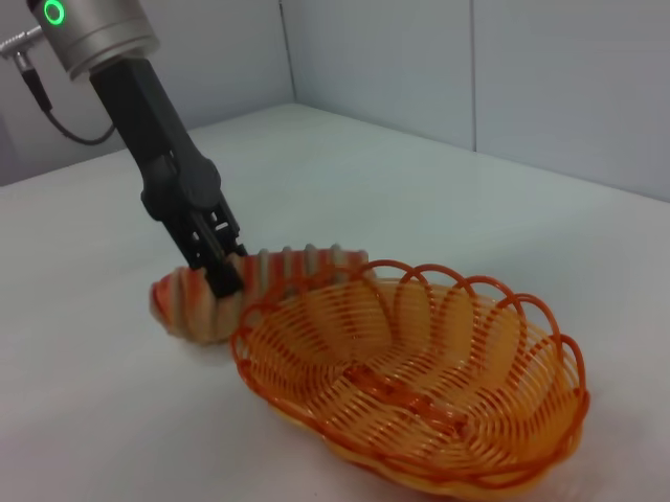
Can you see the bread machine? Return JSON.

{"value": false}

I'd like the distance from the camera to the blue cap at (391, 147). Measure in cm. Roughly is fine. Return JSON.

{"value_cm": null}

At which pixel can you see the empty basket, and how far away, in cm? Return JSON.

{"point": [419, 377], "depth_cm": 34}

